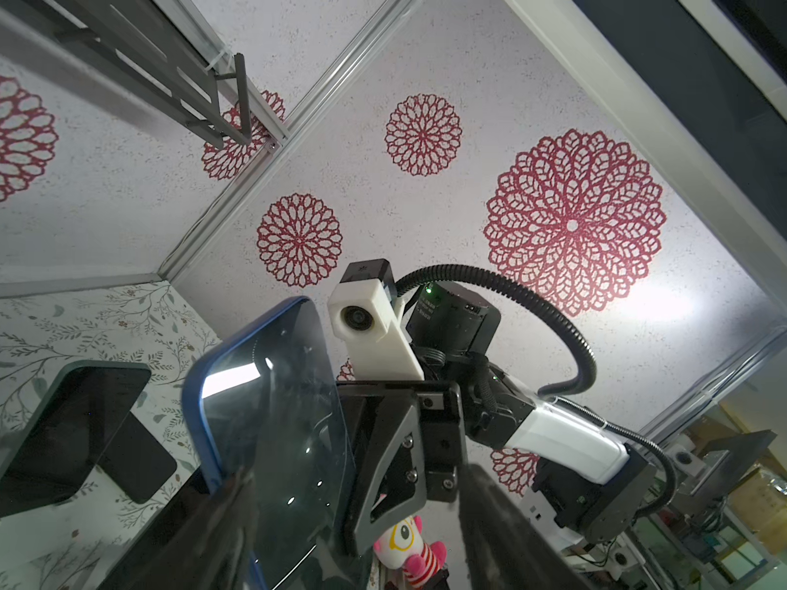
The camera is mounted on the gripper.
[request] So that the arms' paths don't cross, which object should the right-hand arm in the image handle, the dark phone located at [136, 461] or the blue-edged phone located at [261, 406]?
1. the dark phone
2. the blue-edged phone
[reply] 2.
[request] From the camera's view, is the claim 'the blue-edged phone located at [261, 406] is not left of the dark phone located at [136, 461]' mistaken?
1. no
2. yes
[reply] 1.
